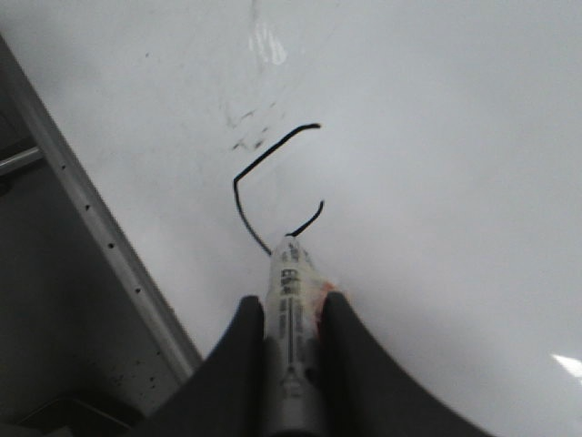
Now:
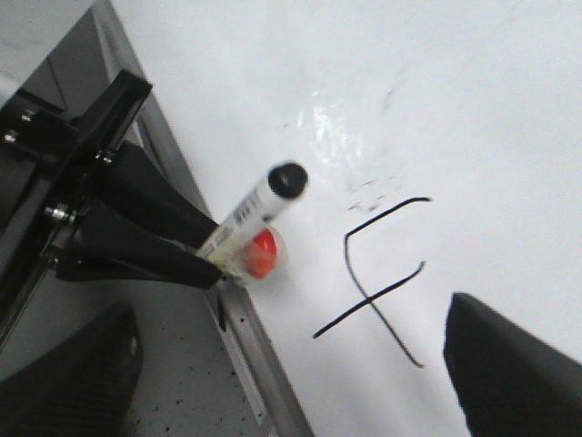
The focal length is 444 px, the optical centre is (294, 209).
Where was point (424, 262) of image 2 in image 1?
[323, 202]
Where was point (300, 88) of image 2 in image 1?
[155, 3]
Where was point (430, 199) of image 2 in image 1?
[320, 125]
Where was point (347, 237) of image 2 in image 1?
[236, 182]
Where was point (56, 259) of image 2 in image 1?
moved
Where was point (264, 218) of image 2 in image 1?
moved
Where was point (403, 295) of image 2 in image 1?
[304, 241]
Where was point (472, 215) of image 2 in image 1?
[367, 137]
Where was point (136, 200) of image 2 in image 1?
out of view
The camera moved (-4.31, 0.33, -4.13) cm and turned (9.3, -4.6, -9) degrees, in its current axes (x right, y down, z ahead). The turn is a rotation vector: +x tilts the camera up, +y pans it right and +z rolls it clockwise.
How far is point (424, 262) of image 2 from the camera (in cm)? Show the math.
Match in image 1: (323, 202)
Lens distortion: small
With the camera's turn undone = (323, 202) rotated by (-9.3, 4.6, 9) degrees = (355, 282)
Shift in x = 355 − 424 = -69 px
Pixels from centre = 355 − 294 = 61 px
Depth = (focal length × move right − pixels from centre × move ahead) / shift = (444 × (-4.31) − 61 × (-4.13)) / (-69) = (-1913.64 − (-251.93)) / (-69) = -1661.71 / (-69) = 24.1 cm
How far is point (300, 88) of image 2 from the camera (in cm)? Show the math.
Match in image 1: (155, 3)
Lens distortion: small
With the camera's turn undone = (155, 3) rotated by (-9.3, 4.6, 9) degrees = (226, 73)
Shift in x = 226 − 300 = -74 px
Pixels from centre = 226 − 294 = -68 px
Depth = (focal length × move right − pixels from centre × move ahead) / shift = (444 × (-4.31) − (-68) × (-4.13)) / (-74) = (-1913.64 − 280.84) / (-74) = -2194.48 / (-74) = 29.7 cm
